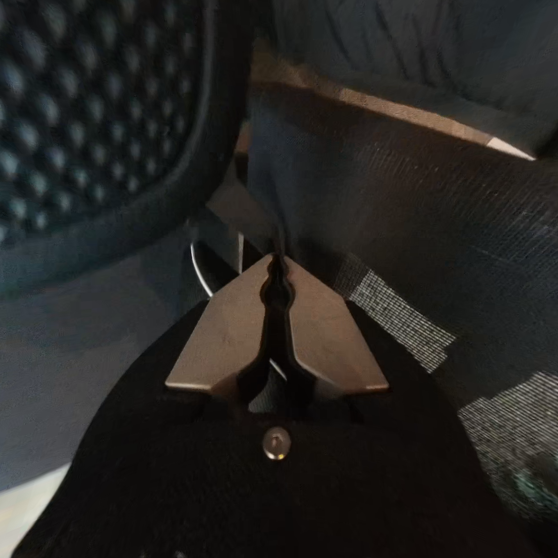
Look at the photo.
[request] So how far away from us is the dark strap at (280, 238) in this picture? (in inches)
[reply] Roughly 6.4 inches.
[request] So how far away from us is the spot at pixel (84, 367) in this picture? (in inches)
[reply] Roughly 11.0 inches.
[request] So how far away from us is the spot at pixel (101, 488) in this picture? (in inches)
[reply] Roughly 1.7 inches.
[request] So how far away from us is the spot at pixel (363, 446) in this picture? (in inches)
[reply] Roughly 1.9 inches.
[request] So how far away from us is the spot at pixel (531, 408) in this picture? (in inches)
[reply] Roughly 3.7 inches.
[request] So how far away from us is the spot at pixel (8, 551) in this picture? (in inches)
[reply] Roughly 50.1 inches.
